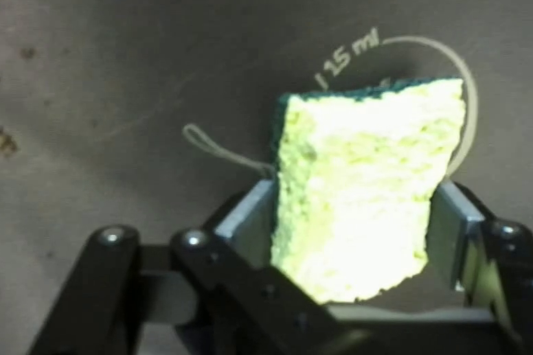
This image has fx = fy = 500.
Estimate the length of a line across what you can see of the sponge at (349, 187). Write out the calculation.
Real size ≈ 4.6 cm
Edge pixels: (277, 183), (432, 193)
Size in pixels = √((432 - 277)² + (193 - 183)²) = 155 px
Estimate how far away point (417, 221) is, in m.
0.150
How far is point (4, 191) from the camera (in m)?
0.144
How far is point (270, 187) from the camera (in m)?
0.147
